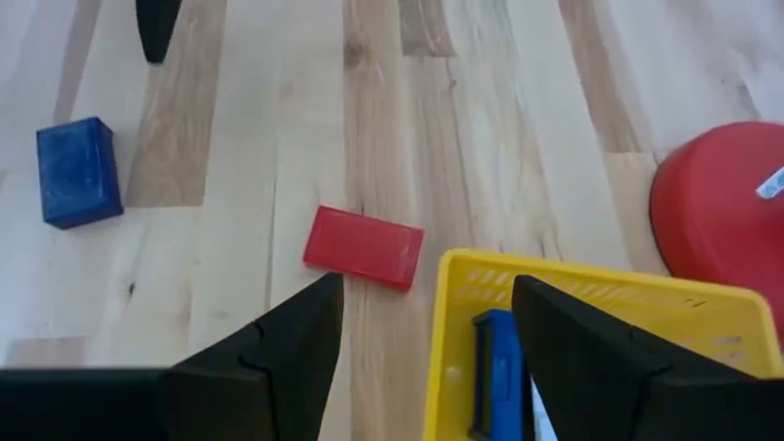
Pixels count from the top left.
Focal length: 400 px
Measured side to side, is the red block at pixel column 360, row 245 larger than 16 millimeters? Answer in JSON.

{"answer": true}

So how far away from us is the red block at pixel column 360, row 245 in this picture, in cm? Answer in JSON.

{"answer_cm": 22.3}

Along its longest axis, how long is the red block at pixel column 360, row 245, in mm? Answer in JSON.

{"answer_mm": 61}

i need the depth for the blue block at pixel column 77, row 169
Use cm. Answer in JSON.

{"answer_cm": 22.7}

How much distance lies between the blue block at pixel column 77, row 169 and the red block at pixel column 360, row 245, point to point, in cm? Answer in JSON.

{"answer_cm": 16.9}

